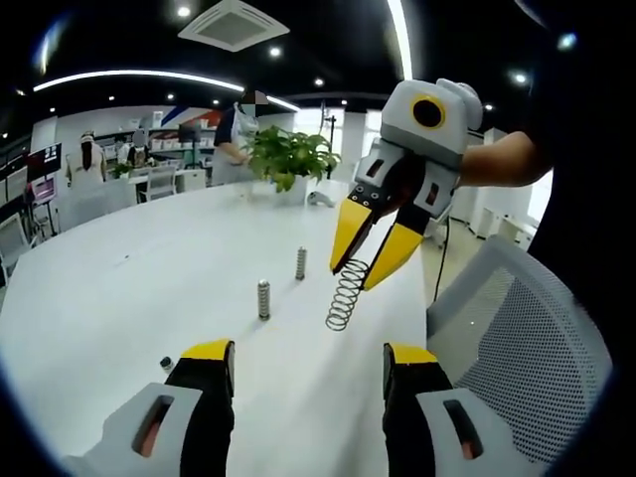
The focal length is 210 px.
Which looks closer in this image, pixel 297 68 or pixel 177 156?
pixel 297 68

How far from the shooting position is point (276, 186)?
779mm

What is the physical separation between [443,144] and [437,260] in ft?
9.279

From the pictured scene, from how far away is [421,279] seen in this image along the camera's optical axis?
38.8cm

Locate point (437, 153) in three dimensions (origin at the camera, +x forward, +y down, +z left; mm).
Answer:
(142, -78, -103)

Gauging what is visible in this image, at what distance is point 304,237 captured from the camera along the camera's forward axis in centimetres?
54.4

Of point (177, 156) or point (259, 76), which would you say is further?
point (177, 156)

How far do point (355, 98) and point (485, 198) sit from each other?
13.003 ft

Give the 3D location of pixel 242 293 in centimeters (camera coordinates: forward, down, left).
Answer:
(30.6, 7.3, 11.0)

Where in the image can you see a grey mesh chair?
(527, 337)

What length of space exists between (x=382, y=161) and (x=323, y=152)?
752mm

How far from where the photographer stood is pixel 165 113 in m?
3.309

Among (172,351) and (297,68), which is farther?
(297,68)

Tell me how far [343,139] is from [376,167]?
17.883 feet

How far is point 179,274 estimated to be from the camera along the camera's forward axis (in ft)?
1.059

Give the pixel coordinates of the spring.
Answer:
[349, 294]

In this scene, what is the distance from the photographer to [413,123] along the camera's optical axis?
133mm

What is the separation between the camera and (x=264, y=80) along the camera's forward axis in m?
3.646

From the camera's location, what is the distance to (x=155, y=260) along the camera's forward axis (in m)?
0.350
